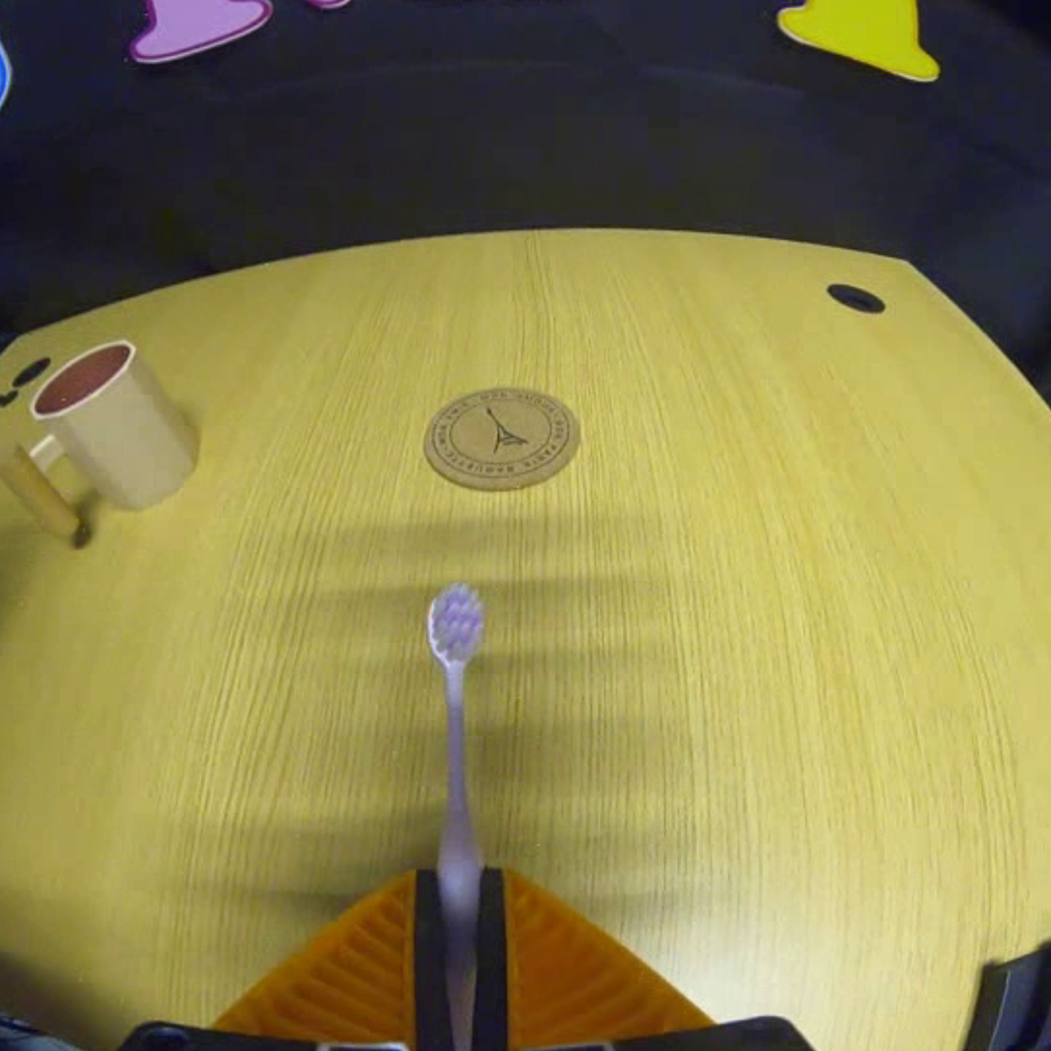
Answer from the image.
Operator: At what distance from the camera does the coaster appear (centimetres)?
Robot: 34.1 centimetres
Operator: Not the length, the width: how wide is the coaster (centimetres)?
Robot: 8.6 centimetres
